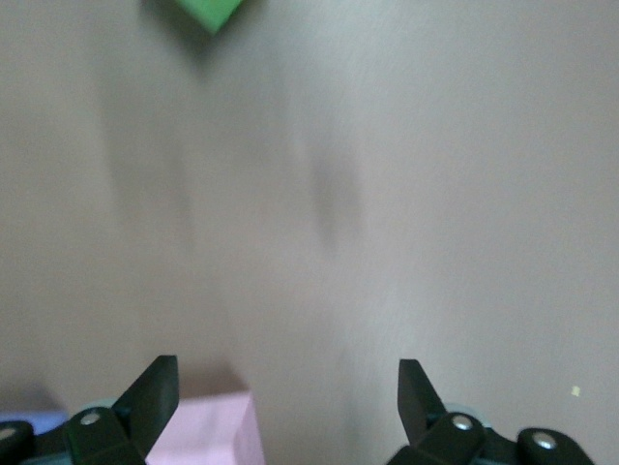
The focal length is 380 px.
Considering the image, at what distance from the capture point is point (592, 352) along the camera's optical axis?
264mm

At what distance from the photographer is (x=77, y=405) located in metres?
0.272

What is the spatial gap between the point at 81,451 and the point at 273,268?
0.582 feet

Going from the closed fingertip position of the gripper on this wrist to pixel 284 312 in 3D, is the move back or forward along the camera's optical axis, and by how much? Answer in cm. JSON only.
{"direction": "forward", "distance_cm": 9.9}

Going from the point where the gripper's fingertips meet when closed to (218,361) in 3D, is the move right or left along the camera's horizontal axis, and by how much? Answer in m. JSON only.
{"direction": "left", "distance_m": 0.057}

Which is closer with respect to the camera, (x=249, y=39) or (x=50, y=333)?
(x=249, y=39)

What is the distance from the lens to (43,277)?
0.861ft

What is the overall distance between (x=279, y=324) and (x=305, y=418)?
2.87 inches

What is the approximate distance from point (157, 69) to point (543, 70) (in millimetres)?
255

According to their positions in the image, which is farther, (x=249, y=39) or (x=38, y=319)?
(x=38, y=319)

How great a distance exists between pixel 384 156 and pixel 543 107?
110 mm

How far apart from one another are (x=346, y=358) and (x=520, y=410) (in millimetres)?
132

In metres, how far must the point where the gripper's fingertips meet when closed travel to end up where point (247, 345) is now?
0.109

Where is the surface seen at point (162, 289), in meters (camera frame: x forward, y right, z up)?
(0.262, -0.105, -0.037)

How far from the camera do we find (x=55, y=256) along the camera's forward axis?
0.855 feet

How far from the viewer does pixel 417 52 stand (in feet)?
0.802

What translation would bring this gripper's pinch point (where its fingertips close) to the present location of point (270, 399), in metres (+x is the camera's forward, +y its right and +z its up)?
(0.106, -0.020, -0.056)

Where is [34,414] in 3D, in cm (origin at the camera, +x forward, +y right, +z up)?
(27.3, -20.4, -13.0)

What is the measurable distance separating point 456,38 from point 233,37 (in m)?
0.146

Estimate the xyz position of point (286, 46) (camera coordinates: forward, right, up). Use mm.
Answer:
(245, -17, 125)

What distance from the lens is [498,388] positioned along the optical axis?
0.268m

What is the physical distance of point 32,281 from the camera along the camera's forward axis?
263mm

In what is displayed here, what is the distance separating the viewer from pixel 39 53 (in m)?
0.247

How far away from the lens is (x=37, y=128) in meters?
0.252
